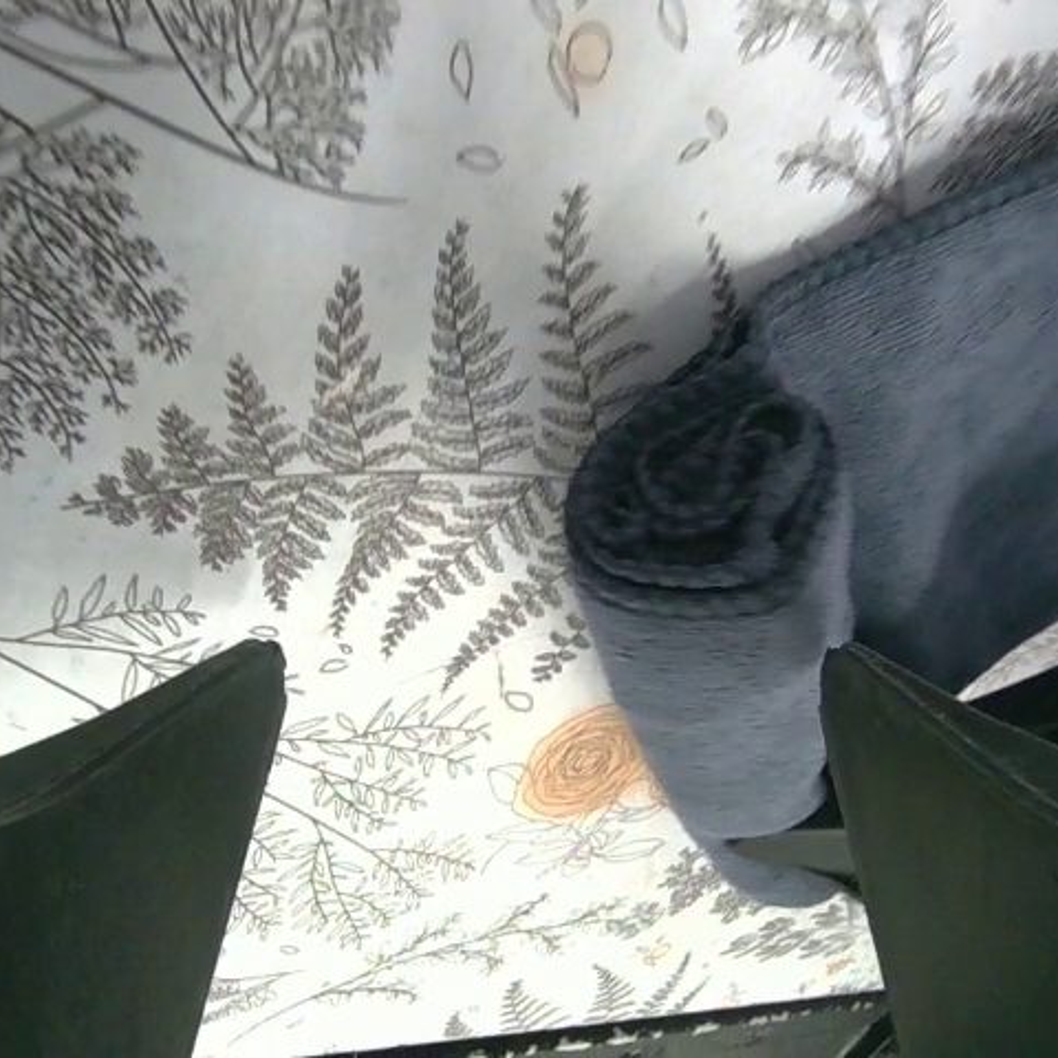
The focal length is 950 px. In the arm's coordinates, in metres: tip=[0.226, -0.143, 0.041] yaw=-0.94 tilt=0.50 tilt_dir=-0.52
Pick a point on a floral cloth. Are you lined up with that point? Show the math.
Floral cloth: pixel (155, 298)
Going straight down, the gripper lands at: (463, 532)
Error right in the image ≈ -0.041 m
Error up in the image ≈ 0.054 m
Image right, in the arm's axes = (cos(yaw), sin(yaw)) = (cos(-0.94), sin(-0.94)) = (0.590, -0.808)
Image up, in the arm's axes = (-sin(yaw), cos(yaw)) = (0.808, 0.590)
Move = error right · image right + error up · image up = -0.041 · (0.590, -0.808) + 0.054 · (0.808, 0.590) = (0.019, 0.065) m
Goal = tip + move = (0.226, -0.143) + (0.019, 0.065) = (0.245, -0.078) m
Length of the move = √(0.019² + 0.065²) = 0.068 m
Lined up (within 0.02 m)? 0.068 ≥ 0.02, so no
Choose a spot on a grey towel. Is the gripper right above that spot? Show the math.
Grey towel: pixel (1012, 397)
Going straight down, the gripper lands at: (463, 532)
Error right in the image ≈ 0.127 m
Error up in the image ≈ 0.001 m
Image right, in the arm's axes = (cos(yaw), sin(yaw)) = (cos(-0.94), sin(-0.94)) = (0.590, -0.808)
Image up, in the arm's axes = (-sin(yaw), cos(yaw)) = (0.808, 0.590)
Move = error right · image right + error up · image up = 0.127 · (0.590, -0.808) + 0.001 · (0.808, 0.590) = (0.076, -0.102) m
Goal = tip + move = (0.226, -0.143) + (0.076, -0.102) = (0.302, -0.245) m
Length of the move = √(0.076² + (-0.102)²) = 0.127 m
Lined up (within 0.02 m)? 0.127 ≥ 0.02, so no
